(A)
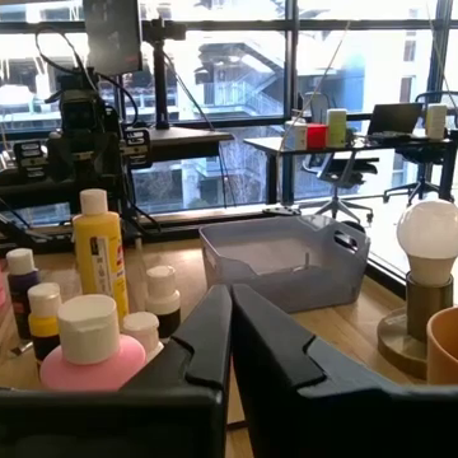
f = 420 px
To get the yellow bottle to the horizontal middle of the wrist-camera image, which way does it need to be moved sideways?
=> right
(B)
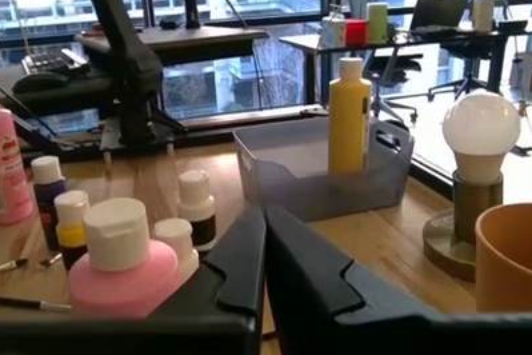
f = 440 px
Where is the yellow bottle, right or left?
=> right
